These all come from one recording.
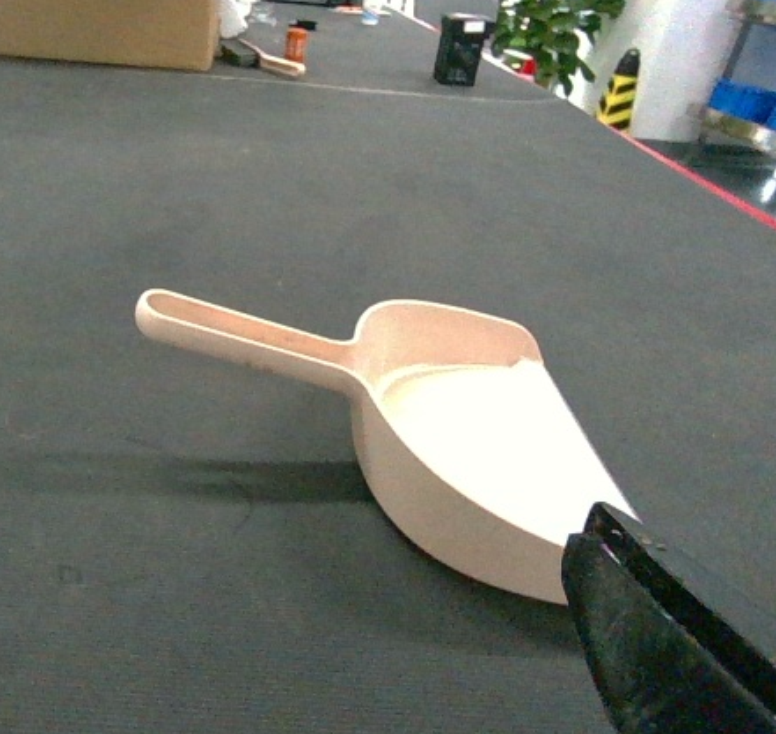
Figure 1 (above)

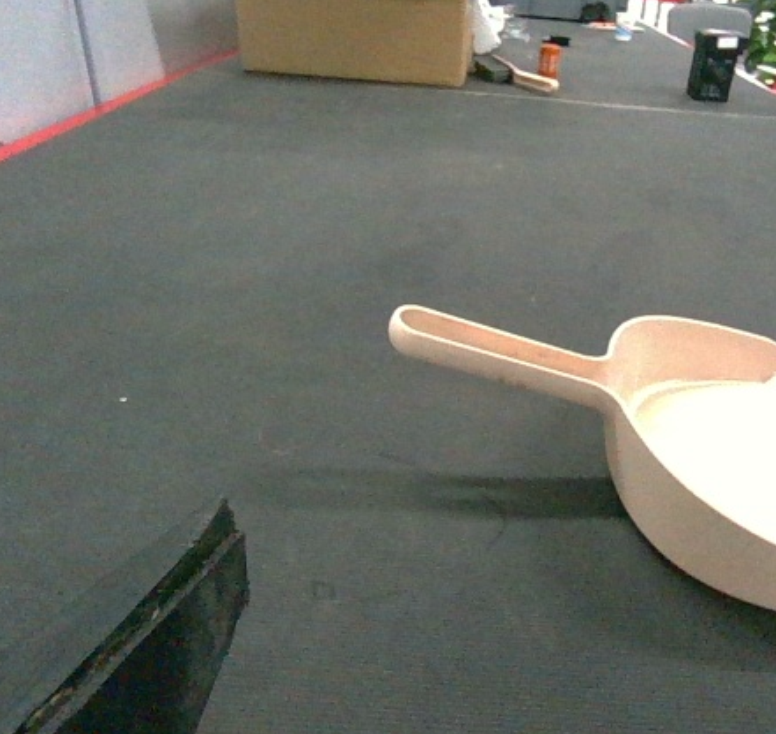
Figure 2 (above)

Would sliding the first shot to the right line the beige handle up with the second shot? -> yes
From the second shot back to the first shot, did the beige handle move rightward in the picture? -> no
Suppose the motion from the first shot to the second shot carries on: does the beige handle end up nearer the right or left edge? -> right
